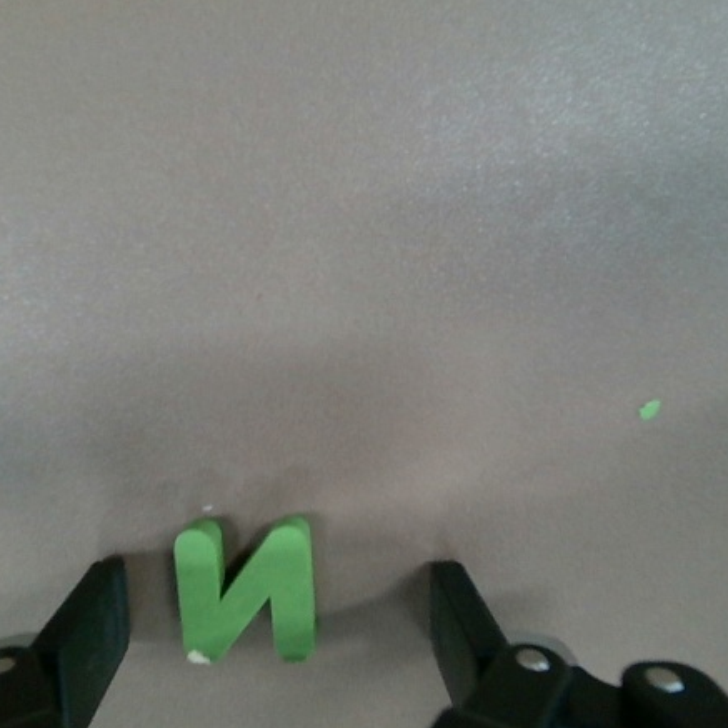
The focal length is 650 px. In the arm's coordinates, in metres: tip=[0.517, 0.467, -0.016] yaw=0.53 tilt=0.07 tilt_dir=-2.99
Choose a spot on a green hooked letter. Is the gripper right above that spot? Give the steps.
Green hooked letter: at (277, 575)
Spot straight below the gripper: (277, 580)
Error right in the image ≈ 0.003 m
Error up in the image ≈ 0.011 m
Image right, in the arm's axes = (cos(yaw), sin(yaw)) = (cos(0.53), sin(0.53)) = (0.863, 0.506)
Image up, in the arm's axes = (-sin(yaw), cos(yaw)) = (-0.506, 0.863)
Move = error right × image right + error up × image up = 0.003 × (0.863, 0.506) + 0.011 × (-0.506, 0.863) = (-0.003, 0.011) m
Goal = tip + move = (0.517, 0.467) + (-0.003, 0.011) = (0.514, 0.478) m
Distance to move = √((-0.003)² + 0.011²) = 0.011 m
Lined up (within 0.02 m)? 0.011 < 0.02, so yes
